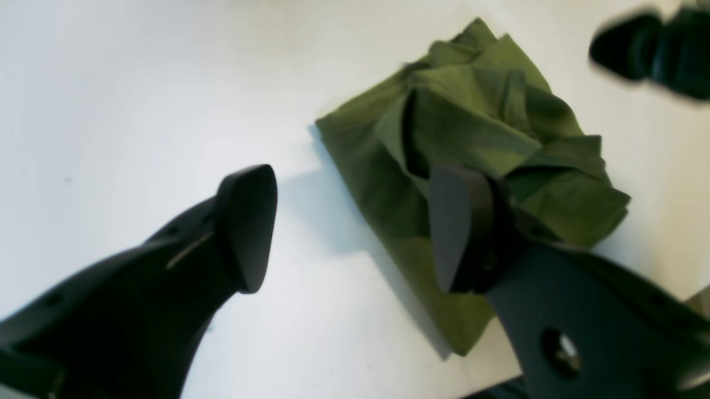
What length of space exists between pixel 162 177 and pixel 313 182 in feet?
0.329

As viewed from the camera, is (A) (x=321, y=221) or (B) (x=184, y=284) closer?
(B) (x=184, y=284)

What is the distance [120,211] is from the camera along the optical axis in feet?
0.627

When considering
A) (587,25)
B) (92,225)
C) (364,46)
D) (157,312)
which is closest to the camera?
(157,312)

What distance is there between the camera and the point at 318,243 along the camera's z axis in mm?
216

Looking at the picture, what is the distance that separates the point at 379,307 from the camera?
21.7 centimetres

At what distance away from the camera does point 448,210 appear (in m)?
0.090

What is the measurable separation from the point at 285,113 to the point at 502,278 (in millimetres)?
197

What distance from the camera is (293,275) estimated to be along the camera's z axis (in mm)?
208

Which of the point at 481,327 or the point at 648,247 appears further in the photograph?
the point at 648,247

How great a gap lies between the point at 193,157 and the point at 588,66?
391 millimetres

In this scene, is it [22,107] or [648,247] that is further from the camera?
[648,247]

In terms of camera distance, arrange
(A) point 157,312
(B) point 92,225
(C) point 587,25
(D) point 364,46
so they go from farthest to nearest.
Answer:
1. (C) point 587,25
2. (D) point 364,46
3. (B) point 92,225
4. (A) point 157,312

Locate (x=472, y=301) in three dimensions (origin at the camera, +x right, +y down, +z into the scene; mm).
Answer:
(83, 74, 224)

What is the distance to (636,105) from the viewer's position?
323 millimetres

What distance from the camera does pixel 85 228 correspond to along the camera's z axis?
18.5cm

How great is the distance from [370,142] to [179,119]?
0.449ft

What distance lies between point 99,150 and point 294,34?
0.534 ft

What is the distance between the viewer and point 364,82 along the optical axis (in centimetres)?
25.0

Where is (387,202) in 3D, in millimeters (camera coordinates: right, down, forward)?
(20, 0, 228)

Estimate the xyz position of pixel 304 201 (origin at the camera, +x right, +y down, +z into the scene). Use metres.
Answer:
(-0.041, -0.001, 0.220)

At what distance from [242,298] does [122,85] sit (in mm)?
169

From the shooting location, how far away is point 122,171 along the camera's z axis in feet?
0.642
